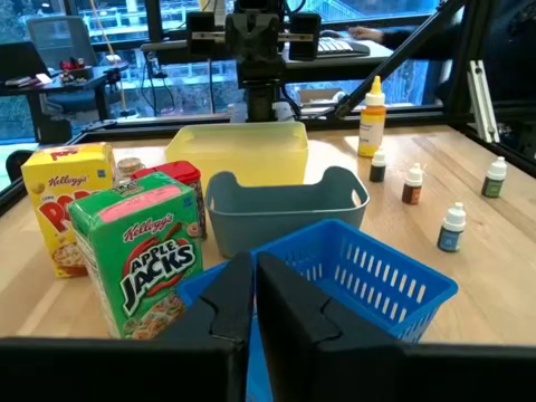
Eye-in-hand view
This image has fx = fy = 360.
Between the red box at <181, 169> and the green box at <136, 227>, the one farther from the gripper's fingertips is the red box.
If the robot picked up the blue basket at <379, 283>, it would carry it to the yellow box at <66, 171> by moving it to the left in the frame.
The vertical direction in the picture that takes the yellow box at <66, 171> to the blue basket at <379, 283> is down.
